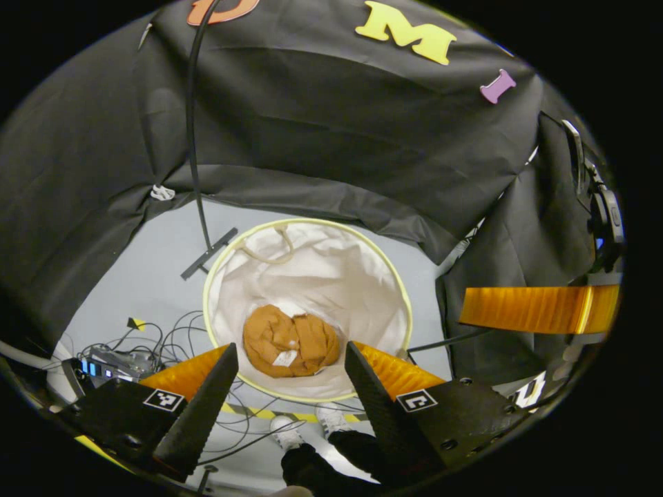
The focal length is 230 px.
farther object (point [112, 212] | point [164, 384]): point [112, 212]
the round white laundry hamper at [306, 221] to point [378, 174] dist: 541 millimetres
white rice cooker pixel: not visible
